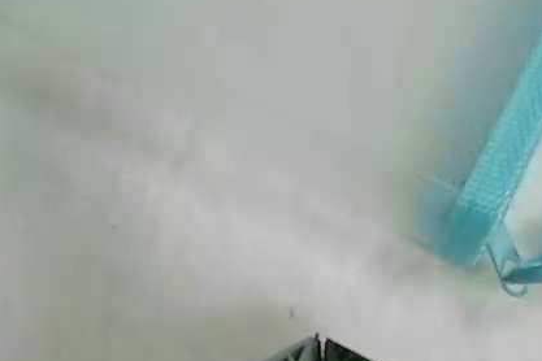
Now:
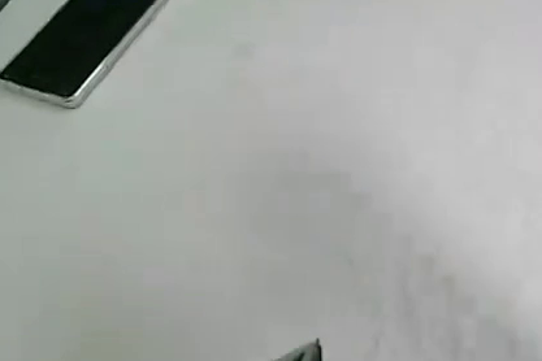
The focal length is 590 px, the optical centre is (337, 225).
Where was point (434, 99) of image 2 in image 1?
out of view
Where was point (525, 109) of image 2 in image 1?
out of view
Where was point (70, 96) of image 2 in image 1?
out of view
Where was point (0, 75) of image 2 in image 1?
out of view
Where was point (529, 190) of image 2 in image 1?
out of view
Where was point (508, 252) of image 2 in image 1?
out of view
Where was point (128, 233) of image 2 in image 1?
out of view
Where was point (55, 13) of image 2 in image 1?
out of view
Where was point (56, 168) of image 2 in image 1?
out of view
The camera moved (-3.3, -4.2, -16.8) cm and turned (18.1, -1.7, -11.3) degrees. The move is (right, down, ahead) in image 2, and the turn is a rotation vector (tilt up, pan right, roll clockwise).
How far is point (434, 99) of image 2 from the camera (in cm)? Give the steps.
Match in image 1: out of view, so can't triangulate
Depth ~ 36.1 cm
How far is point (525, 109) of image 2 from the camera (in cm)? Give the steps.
Match in image 1: out of view, so can't triangulate
Depth ~ 35.3 cm
